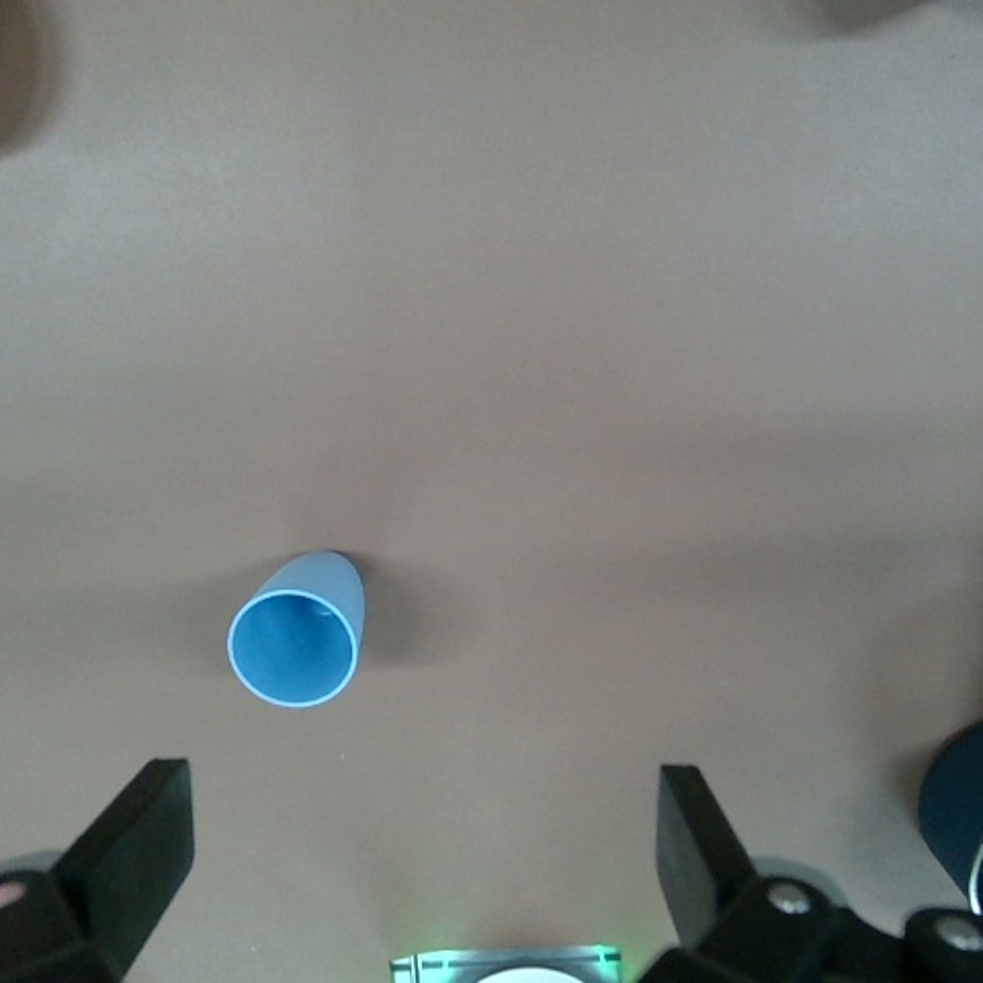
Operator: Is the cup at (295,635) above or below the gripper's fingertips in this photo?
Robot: Above.
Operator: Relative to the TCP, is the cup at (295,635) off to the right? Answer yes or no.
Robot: No
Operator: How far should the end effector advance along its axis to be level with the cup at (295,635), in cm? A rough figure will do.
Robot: Approx. 37 centimetres.
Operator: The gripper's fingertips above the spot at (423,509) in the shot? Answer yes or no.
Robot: No.
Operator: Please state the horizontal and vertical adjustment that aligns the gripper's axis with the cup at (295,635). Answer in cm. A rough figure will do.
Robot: Left by 11 centimetres; down by 8 centimetres.
